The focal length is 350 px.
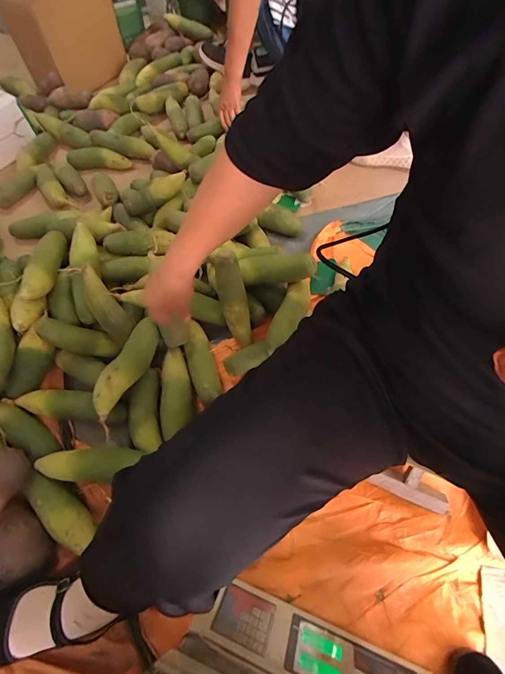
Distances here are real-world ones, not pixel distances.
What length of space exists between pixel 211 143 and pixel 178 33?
33.04 inches

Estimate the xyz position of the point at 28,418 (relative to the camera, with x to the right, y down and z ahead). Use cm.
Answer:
(-42.7, 15.6, 66.1)

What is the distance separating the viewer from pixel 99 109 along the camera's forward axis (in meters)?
1.201

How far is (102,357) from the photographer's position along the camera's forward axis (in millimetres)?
741

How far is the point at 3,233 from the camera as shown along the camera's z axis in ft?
3.392

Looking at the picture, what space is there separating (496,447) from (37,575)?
65.2 centimetres

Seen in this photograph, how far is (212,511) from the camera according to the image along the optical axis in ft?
0.787

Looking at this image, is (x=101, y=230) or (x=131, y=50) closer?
(x=101, y=230)

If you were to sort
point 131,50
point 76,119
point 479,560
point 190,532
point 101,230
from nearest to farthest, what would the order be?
point 190,532, point 479,560, point 101,230, point 76,119, point 131,50

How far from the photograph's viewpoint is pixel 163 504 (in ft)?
0.790

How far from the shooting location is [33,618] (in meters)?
0.463

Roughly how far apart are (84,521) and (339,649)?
42.3cm

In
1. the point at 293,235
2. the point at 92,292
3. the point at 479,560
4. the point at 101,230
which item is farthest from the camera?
the point at 293,235

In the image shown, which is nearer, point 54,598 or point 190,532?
point 190,532

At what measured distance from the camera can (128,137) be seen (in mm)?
1169

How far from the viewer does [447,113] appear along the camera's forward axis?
0.176 meters

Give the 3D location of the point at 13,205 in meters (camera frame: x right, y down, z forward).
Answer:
(-0.728, -0.399, 1.054)

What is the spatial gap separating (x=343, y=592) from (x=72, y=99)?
164.9cm

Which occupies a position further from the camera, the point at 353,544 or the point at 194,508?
the point at 353,544

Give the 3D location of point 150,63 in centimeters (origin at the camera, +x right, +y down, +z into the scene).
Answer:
(-42.2, -113.1, 143.5)

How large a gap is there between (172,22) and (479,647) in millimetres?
2217

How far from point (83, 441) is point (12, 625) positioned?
28.8 centimetres

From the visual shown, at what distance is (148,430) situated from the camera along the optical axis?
0.634 meters
